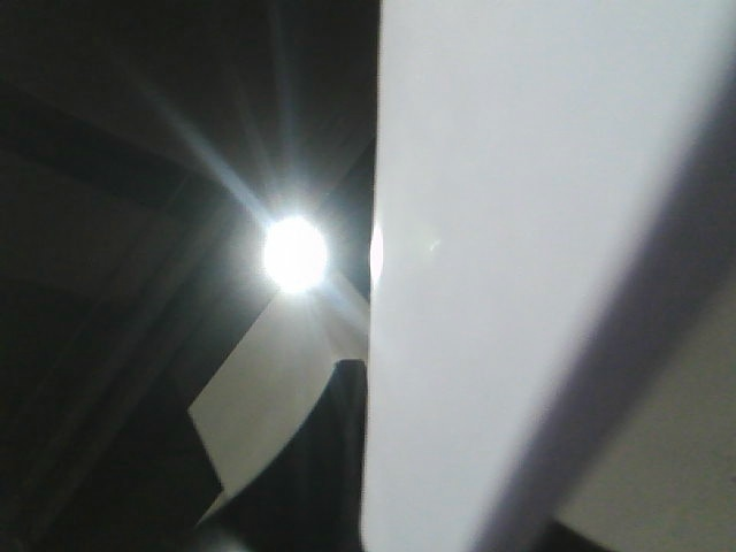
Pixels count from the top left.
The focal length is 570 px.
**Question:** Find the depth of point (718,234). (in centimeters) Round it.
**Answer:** Approximately 5 cm.

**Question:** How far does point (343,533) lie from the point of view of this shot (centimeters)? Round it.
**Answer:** Approximately 8 cm.

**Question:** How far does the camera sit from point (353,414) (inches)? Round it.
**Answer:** Approximately 4 in.

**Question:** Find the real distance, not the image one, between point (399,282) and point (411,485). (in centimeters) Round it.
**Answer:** Approximately 3 cm.

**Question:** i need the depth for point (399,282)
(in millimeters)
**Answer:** Approximately 73 mm.

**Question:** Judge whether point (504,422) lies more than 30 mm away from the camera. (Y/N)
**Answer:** Y.

